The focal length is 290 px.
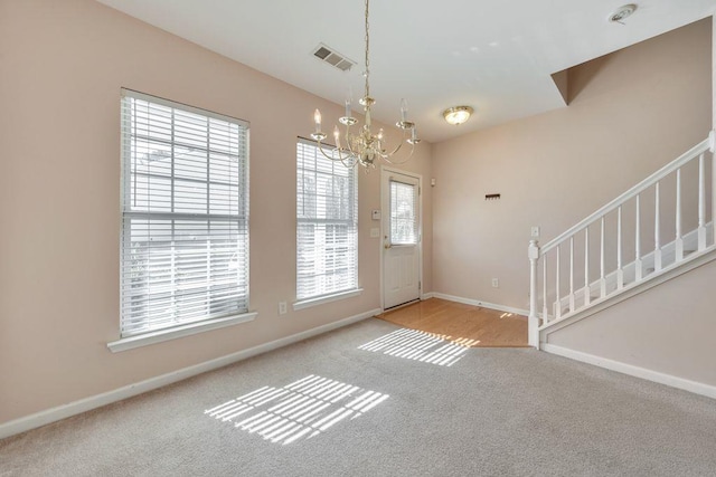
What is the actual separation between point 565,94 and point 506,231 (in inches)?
71.3

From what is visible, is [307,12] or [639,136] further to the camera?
[639,136]

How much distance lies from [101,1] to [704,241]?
4.56 m

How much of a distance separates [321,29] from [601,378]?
3505 millimetres

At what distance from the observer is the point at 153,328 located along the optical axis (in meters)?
2.17

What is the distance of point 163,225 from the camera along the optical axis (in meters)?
2.22

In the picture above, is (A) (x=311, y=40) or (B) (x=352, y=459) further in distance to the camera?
(A) (x=311, y=40)

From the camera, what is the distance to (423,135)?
179 inches

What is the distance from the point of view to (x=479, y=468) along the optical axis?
4.62 feet

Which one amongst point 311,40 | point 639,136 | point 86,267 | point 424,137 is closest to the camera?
point 86,267

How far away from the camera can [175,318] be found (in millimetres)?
2281

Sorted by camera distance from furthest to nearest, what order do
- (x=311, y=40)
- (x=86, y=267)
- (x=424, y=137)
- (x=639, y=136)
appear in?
(x=424, y=137) → (x=639, y=136) → (x=311, y=40) → (x=86, y=267)

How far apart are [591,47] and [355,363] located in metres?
3.41

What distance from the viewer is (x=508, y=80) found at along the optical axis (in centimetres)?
292

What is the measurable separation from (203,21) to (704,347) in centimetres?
434

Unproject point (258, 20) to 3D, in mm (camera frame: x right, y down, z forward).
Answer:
(-735, -1619, 2121)

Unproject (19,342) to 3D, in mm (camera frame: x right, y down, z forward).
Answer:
(-2014, 619, 1701)

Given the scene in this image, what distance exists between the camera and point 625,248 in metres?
3.17

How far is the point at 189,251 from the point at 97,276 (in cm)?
58

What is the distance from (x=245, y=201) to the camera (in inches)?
105

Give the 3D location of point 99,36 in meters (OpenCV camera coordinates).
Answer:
(-1.76, -1.38, 1.94)

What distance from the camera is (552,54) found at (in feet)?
8.18

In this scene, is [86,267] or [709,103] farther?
[709,103]
